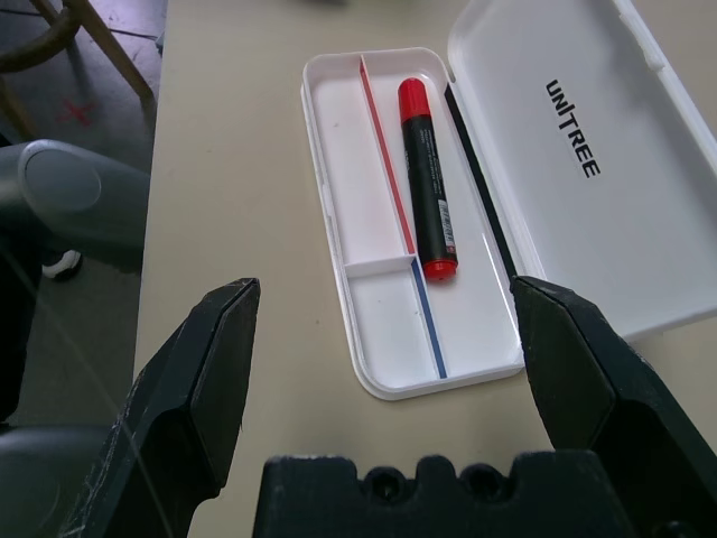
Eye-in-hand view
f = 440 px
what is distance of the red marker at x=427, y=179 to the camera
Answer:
about 23.3 centimetres
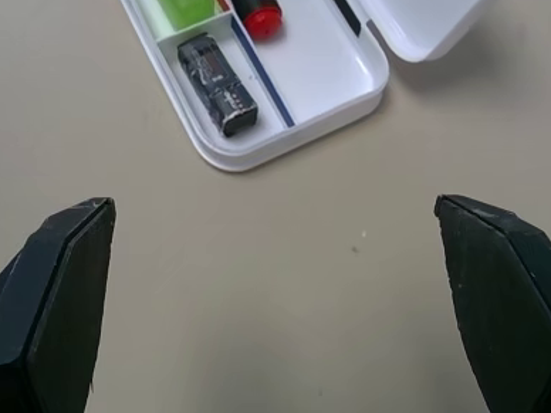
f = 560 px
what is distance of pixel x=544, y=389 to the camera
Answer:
about 8.6 centimetres
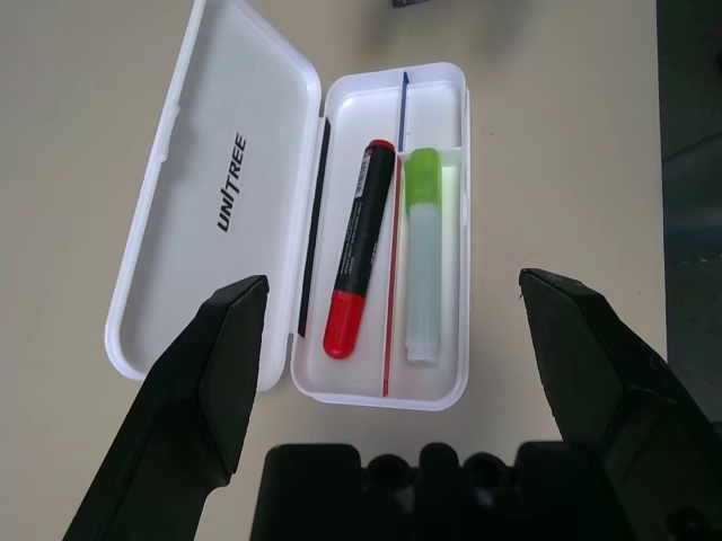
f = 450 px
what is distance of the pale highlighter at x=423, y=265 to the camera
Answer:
about 23.0 centimetres
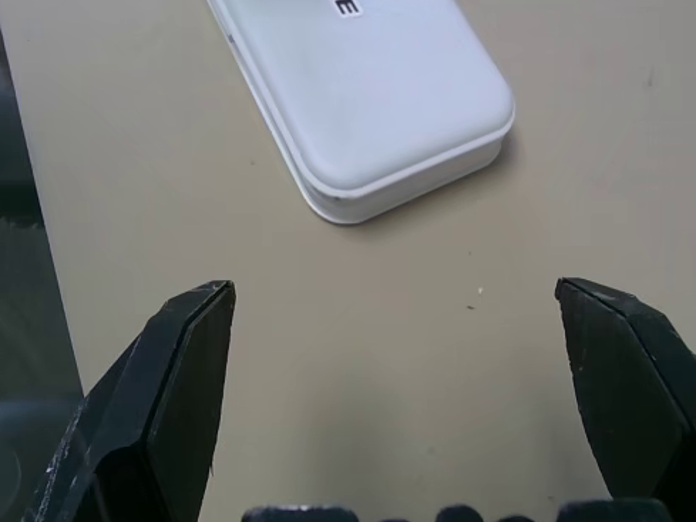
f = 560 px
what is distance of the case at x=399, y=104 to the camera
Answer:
about 21.2 centimetres
